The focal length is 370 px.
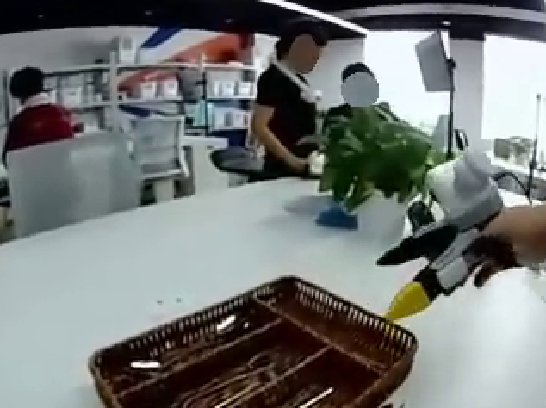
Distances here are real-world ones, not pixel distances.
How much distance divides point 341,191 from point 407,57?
205.57 inches

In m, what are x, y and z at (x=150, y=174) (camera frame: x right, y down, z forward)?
(-1.079, -0.278, 3.104)

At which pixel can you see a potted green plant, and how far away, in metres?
(374, 154), 0.836 metres

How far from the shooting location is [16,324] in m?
0.477

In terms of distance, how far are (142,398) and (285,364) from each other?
0.190 meters

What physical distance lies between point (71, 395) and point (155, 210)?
807mm

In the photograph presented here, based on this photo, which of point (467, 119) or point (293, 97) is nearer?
point (293, 97)

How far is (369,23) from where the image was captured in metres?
5.474

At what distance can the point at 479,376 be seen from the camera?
0.414 m

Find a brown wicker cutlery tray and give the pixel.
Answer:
(105, 365)

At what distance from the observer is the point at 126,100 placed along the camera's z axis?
517.6cm

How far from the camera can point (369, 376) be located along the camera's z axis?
37.9cm

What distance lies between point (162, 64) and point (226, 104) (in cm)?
126.2

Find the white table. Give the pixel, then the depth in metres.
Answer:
(47, 309), 0.535 metres

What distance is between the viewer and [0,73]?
4.046 metres

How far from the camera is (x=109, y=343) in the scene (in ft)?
1.523

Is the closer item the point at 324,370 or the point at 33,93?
the point at 324,370

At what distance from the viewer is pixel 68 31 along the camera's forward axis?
4.522m

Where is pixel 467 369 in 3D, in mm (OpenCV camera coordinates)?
(291, 222, 430)

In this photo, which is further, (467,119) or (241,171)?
(467,119)
